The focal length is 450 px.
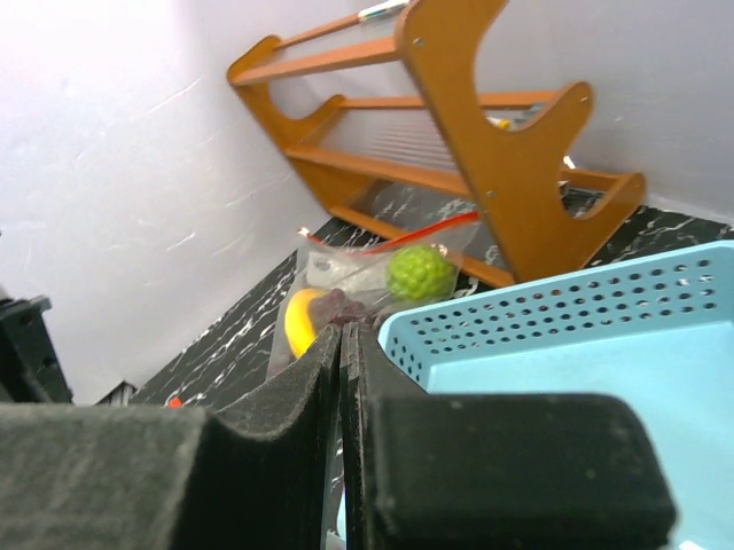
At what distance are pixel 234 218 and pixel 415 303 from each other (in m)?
0.44

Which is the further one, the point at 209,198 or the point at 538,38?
the point at 209,198

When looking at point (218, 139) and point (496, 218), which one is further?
point (218, 139)

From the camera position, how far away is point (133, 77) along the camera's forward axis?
661 millimetres

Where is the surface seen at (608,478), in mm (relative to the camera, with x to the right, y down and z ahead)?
(17, 14, 31)

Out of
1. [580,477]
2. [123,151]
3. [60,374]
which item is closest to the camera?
[580,477]

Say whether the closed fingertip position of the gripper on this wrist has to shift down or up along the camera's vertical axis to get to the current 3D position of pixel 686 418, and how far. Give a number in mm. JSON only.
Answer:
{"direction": "down", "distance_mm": 85}

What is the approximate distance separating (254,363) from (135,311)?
0.28 m

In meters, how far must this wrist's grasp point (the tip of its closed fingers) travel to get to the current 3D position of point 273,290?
0.66

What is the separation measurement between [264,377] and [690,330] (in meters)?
0.39

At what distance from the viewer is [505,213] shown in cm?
38.8

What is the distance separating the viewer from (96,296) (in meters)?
0.76

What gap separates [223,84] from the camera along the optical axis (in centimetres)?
71.1

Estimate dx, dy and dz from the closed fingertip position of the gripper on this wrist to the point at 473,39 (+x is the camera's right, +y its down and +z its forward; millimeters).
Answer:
(83, -188, 170)

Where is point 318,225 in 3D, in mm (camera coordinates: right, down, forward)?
(-95, -104, 866)

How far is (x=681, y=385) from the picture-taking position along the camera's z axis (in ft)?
1.12

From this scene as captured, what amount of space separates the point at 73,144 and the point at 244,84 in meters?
0.27

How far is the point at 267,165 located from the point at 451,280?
0.44m

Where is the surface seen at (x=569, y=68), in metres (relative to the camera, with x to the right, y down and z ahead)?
(0.209, -0.219, 0.463)

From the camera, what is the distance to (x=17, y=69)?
0.61 metres

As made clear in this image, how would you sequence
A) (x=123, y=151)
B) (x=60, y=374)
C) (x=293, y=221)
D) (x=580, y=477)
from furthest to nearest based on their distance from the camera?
(x=293, y=221) > (x=123, y=151) > (x=60, y=374) > (x=580, y=477)

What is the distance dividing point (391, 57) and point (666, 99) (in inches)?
10.31

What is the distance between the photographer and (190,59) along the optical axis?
0.68 metres

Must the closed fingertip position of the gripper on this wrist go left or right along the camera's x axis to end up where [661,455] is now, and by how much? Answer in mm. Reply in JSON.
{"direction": "right", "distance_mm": 29}

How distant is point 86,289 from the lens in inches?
29.60

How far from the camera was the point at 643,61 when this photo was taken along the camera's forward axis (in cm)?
39.2
